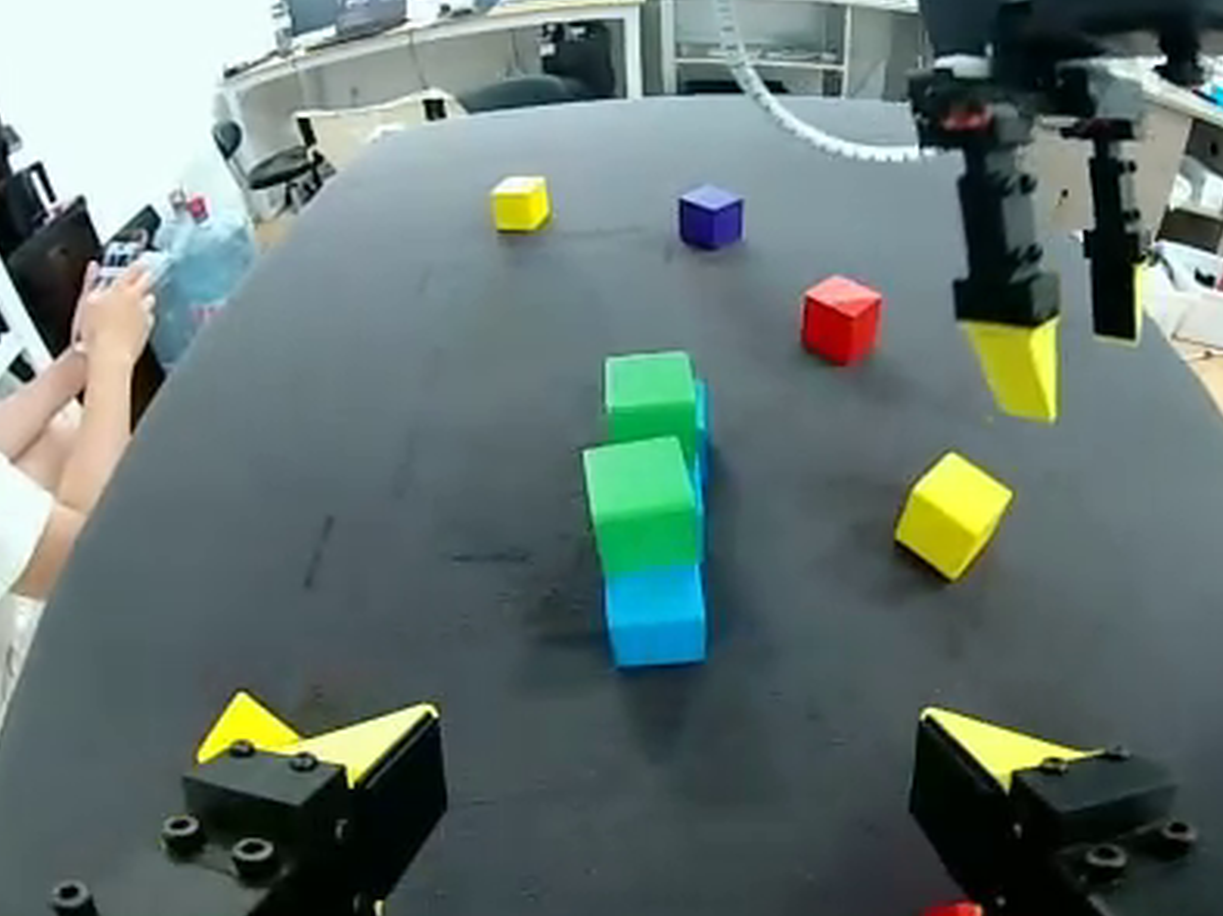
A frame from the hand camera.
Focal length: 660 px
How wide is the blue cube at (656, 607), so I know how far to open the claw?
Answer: Around 0.029 metres across.
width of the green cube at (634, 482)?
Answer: 0.032 metres
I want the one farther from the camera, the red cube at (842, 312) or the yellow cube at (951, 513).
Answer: The more distant is the red cube.
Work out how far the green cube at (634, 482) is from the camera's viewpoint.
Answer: Around 0.197 metres.
